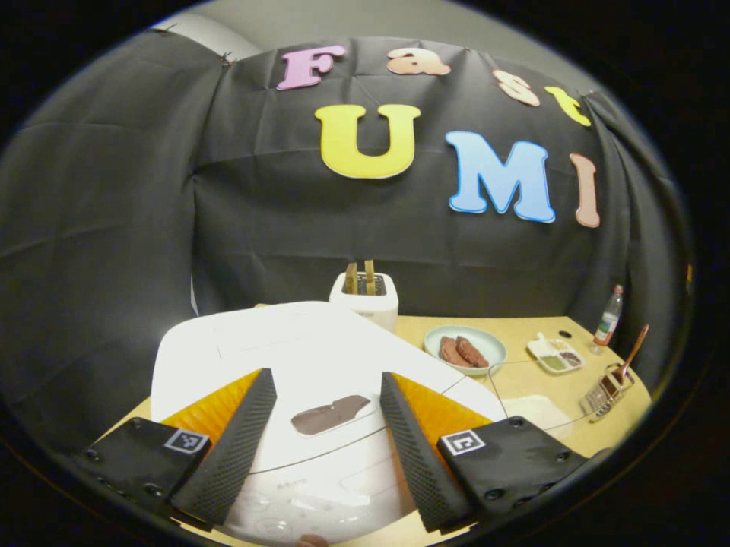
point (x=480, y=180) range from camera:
65.7 cm
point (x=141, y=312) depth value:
51.9 cm
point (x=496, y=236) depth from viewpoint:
70.1 cm
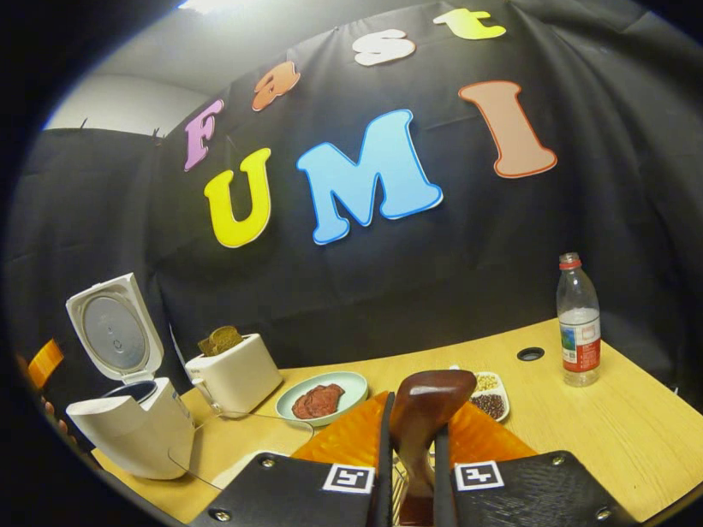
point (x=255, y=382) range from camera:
57.4 cm
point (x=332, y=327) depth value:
71.0 cm
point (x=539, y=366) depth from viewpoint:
36.3 cm
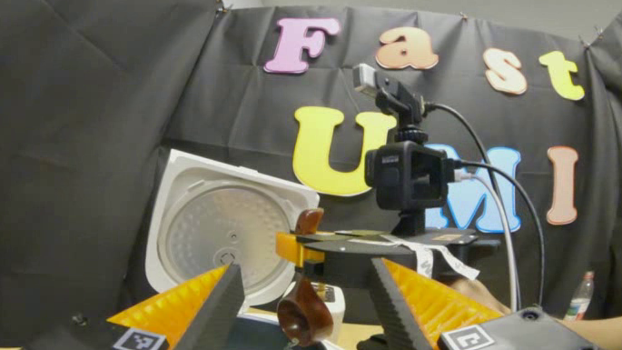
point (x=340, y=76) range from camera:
101.8 cm
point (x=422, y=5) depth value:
200.0 cm
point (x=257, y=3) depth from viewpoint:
227.7 cm
